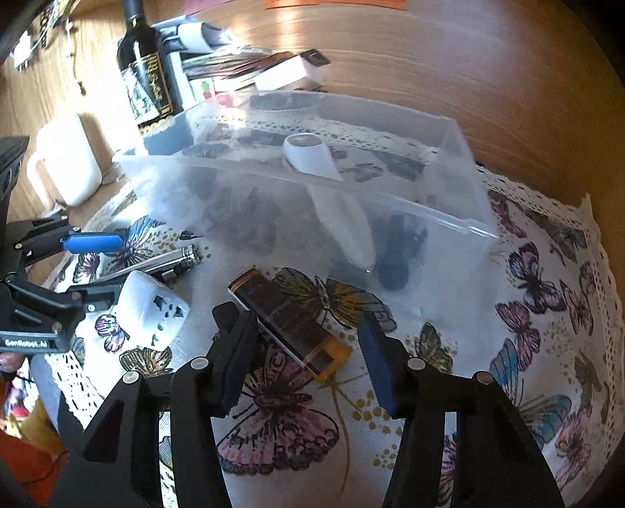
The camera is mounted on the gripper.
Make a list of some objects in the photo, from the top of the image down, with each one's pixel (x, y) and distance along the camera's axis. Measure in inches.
1. white small box: [296, 72], 9.2 in
2. clear plastic bin: [410, 214], 3.4 in
3. white plastic adapter: [152, 314], 4.3 in
4. brown rectangular box: [289, 324], 5.0 in

